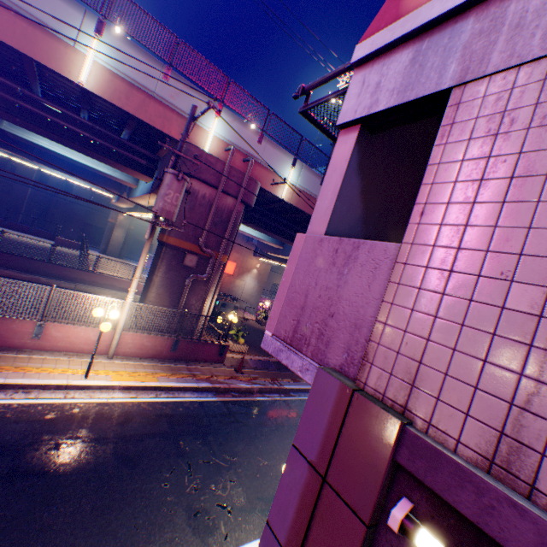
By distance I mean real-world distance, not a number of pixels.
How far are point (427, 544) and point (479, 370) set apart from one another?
2.74ft

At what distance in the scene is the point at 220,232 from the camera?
13.5m

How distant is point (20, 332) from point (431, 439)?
38.3 feet

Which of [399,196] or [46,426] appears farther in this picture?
[46,426]

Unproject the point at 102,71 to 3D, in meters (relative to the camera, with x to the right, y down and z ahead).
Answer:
(-6.55, -7.73, 10.45)

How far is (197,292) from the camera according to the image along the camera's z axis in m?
13.5

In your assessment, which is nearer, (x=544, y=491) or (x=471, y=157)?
(x=544, y=491)

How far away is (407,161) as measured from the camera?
305 cm

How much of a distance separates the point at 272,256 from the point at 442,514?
30363 millimetres

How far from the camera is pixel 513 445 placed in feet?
3.93

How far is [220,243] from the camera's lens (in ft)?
44.9

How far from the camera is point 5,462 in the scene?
5336 mm

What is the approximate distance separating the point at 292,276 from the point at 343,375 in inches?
41.9

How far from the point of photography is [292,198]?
1655cm

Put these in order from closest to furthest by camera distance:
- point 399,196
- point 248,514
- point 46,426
point 399,196 < point 248,514 < point 46,426

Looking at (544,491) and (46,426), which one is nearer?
(544,491)

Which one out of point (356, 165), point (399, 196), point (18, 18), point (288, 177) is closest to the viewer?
point (356, 165)

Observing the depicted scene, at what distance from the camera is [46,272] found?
56.9ft

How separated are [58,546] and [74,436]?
260cm

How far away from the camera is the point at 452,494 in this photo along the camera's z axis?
124 cm

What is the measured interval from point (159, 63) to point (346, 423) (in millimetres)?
14689

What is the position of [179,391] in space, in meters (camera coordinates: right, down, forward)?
(-3.45, 4.29, 9.98)

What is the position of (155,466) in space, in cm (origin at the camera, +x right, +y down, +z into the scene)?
(-278, 452, 641)
